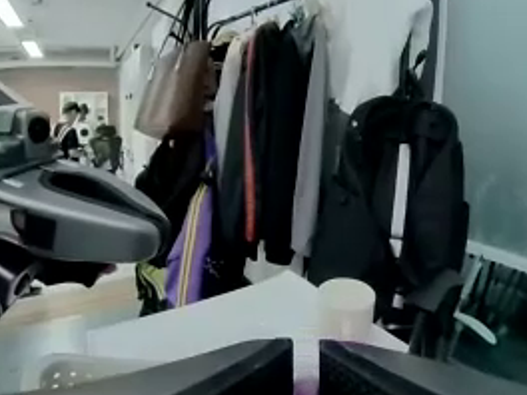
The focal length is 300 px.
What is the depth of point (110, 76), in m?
5.533
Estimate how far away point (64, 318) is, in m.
1.699
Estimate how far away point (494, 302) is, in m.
1.661
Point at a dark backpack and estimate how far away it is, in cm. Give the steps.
Pixel: (354, 230)
Edges: (322, 193), (465, 219)
Span in pixels = √((465 − 322)² + (219 − 193)²) = 145 px
Actual span ≈ 30.7 cm
Distance = focal length × actual span / span in pixels = 300 × 30.7 / 145 = 63.5 cm
